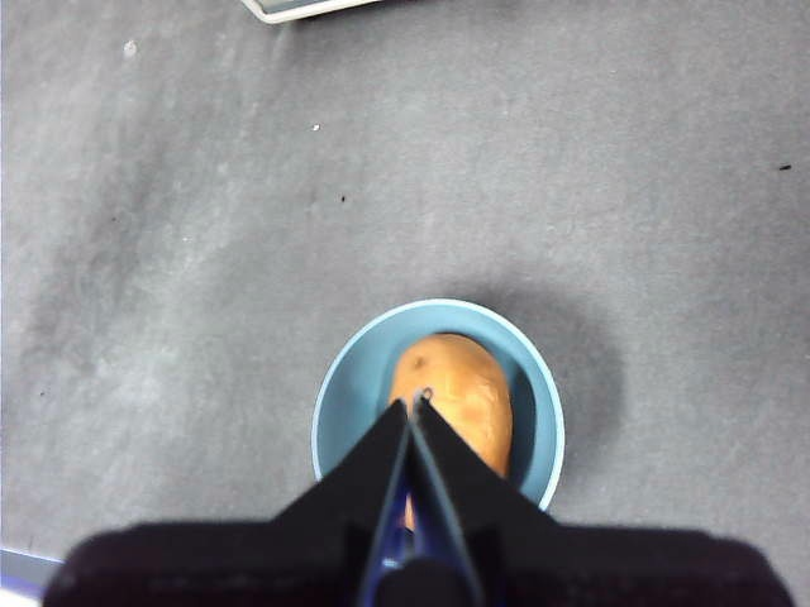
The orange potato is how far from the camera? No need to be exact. 25 centimetres.
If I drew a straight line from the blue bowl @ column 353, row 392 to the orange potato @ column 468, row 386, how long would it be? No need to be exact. 7 centimetres.
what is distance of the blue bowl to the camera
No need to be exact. 30 centimetres.
